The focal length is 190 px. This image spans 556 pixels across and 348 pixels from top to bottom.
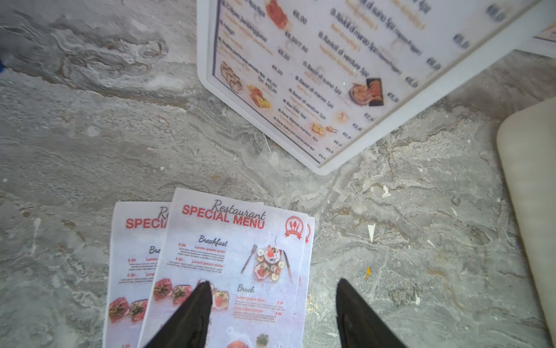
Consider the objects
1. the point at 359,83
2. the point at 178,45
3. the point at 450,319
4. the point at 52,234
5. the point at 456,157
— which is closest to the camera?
the point at 359,83

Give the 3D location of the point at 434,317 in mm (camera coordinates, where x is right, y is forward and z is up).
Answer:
(191, 229, -154)

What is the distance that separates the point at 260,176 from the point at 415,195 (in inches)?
7.68

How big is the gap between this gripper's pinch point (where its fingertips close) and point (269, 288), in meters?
0.114

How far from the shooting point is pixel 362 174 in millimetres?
232

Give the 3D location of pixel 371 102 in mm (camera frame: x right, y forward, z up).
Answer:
(65, 129, 47)

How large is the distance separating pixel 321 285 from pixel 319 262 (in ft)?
0.070

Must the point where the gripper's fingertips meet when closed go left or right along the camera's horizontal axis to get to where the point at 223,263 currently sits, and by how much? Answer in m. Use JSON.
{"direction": "left", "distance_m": 0.049}

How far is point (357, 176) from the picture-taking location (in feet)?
0.757

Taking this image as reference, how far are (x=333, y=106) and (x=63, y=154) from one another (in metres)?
0.241

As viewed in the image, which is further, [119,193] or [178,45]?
[178,45]

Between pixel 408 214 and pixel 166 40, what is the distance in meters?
0.334

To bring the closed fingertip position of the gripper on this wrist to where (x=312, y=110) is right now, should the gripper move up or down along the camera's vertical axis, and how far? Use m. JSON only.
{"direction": "up", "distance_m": 0.101}

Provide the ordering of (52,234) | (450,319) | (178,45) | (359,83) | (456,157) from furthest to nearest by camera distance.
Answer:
(456,157), (450,319), (178,45), (52,234), (359,83)

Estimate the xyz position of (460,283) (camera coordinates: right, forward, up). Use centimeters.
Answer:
(23.3, 24.1, -12.2)

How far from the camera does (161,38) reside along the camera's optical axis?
0.679 feet

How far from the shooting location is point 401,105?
122 mm

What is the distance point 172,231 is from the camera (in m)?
0.186

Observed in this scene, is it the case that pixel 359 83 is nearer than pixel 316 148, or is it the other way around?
pixel 359 83

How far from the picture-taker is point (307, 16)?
0.111 m

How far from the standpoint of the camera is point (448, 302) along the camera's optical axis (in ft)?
0.770

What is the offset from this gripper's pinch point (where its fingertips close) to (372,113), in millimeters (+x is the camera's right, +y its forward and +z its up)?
(69, 39, 92)

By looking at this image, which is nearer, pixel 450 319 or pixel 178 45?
pixel 178 45

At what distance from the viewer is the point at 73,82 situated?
18.6cm

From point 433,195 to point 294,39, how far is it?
9.89 inches

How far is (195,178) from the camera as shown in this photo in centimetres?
19.7

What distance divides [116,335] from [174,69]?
9.45 inches
